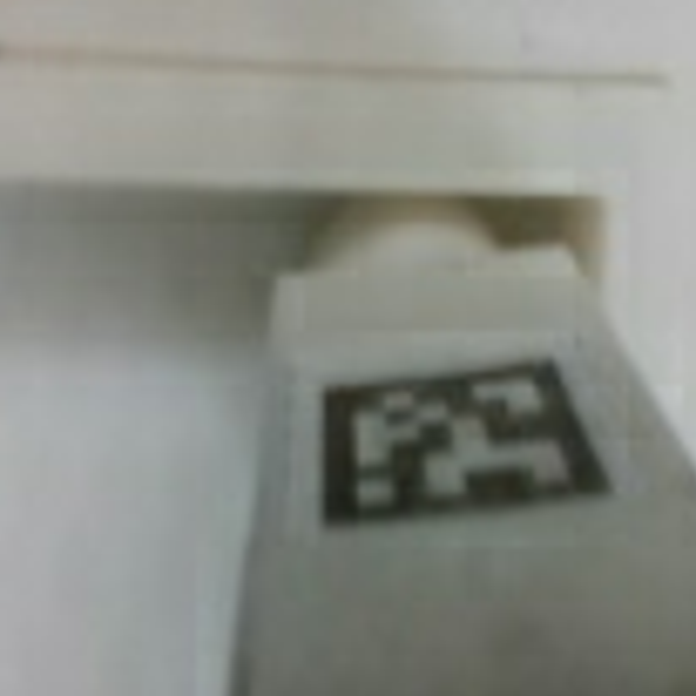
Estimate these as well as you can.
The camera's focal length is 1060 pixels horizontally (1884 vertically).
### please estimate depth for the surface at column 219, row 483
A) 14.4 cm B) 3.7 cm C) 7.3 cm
A)

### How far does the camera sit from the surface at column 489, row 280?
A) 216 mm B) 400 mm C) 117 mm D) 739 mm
C)

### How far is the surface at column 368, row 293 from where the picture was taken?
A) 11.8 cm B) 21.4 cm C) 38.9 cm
A)

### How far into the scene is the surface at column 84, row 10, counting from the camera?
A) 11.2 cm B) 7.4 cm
A)

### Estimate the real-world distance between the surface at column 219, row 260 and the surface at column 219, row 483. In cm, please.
1.7 cm

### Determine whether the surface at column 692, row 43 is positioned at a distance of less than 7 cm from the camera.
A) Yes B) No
B)

